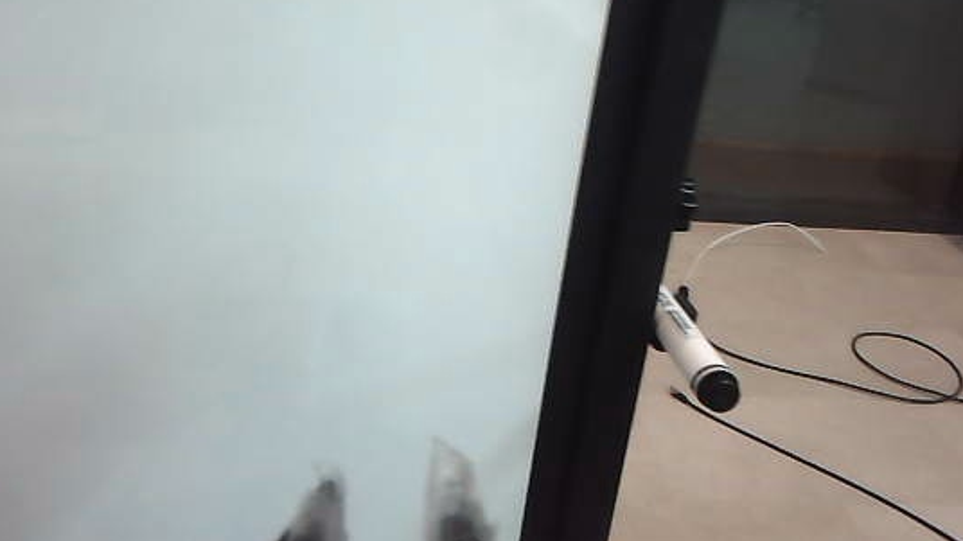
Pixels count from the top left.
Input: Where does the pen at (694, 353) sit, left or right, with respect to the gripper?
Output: right
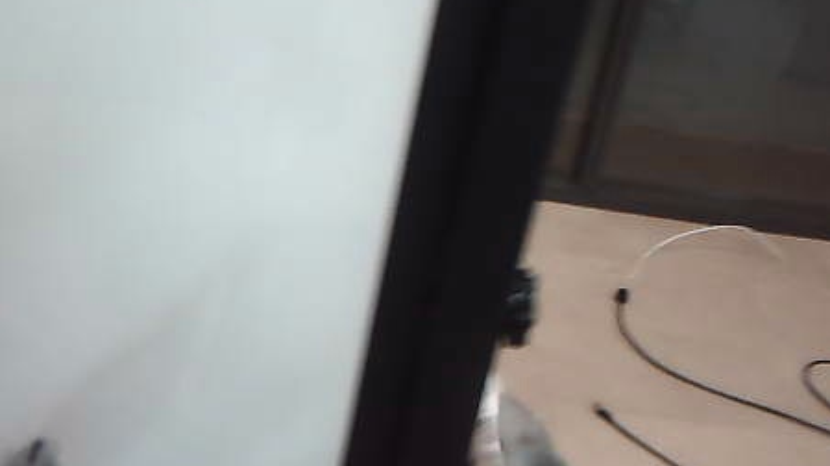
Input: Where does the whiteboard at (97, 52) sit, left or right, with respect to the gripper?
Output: left
